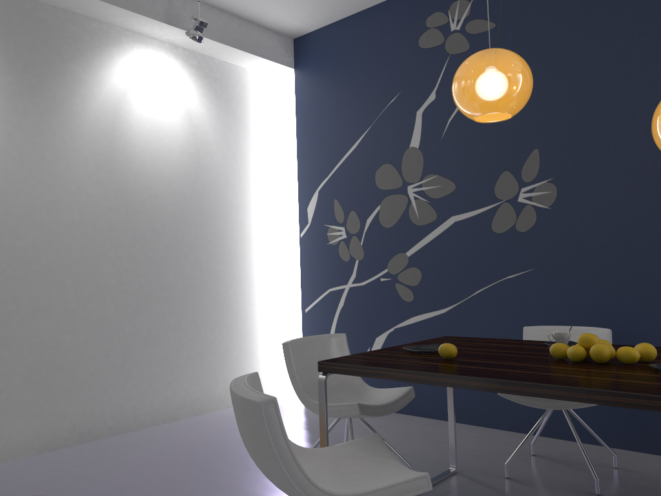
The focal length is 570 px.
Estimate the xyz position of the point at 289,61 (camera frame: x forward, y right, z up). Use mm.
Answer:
(5587, -400, 1824)

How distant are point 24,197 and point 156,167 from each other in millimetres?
1085

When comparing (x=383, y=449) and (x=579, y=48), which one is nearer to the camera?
(x=383, y=449)

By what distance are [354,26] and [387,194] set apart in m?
1.57

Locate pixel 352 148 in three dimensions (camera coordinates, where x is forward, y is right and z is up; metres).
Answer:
(5.13, 0.19, 0.89)

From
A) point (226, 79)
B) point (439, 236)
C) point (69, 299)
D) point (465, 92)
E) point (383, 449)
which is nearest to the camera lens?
point (383, 449)

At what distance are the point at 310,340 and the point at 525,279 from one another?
1677mm

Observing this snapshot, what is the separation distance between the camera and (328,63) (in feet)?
17.5

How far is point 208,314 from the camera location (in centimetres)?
506

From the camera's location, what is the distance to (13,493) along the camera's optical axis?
10.5 ft

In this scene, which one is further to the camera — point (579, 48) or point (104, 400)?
point (104, 400)

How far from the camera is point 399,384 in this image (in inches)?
187

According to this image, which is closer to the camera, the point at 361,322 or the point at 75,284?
the point at 75,284

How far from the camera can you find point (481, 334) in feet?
14.0

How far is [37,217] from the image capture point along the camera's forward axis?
4015 millimetres

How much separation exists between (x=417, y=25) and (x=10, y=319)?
377 cm

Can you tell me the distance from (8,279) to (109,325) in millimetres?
798

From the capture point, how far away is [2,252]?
151 inches

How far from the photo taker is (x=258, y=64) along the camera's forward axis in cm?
547

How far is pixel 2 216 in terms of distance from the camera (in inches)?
151

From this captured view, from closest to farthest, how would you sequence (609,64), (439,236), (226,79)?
(609,64)
(439,236)
(226,79)

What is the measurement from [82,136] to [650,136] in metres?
3.92

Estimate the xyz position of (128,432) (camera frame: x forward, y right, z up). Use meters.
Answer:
(4.43, -1.56, -1.43)
